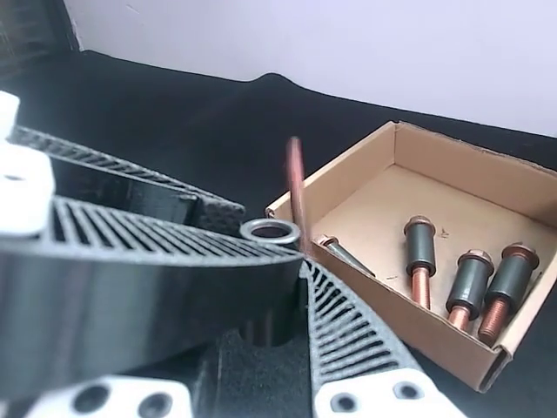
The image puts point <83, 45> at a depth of 647 mm.
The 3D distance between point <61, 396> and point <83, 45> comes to 700 mm.
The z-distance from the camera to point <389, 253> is 277 mm.
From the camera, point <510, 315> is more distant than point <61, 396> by 150 mm.
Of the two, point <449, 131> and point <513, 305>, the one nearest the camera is point <513, 305>.
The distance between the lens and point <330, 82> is 467 mm.
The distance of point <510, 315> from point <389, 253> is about 81 mm.
